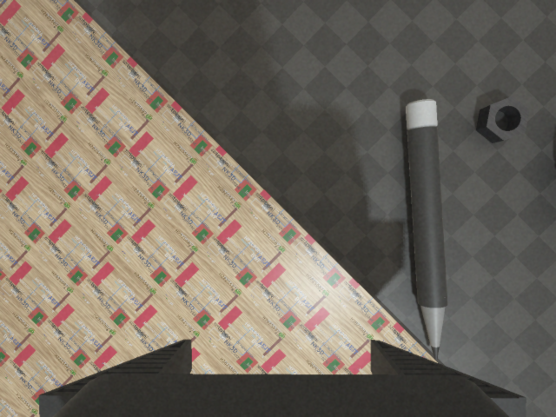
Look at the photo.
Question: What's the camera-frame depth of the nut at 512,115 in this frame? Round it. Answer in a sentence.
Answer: The range from the camera to the nut at 512,115 is 7 in.

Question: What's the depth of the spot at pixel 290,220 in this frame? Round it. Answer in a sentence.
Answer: The range from the camera to the spot at pixel 290,220 is 35 in.

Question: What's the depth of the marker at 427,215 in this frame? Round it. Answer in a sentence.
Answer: The range from the camera to the marker at 427,215 is 7 in.

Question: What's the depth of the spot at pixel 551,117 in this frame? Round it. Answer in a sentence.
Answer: The range from the camera to the spot at pixel 551,117 is 7 in.

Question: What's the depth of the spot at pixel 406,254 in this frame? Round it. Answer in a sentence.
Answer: The range from the camera to the spot at pixel 406,254 is 7 in.

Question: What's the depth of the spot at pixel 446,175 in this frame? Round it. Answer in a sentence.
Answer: The range from the camera to the spot at pixel 446,175 is 7 in.

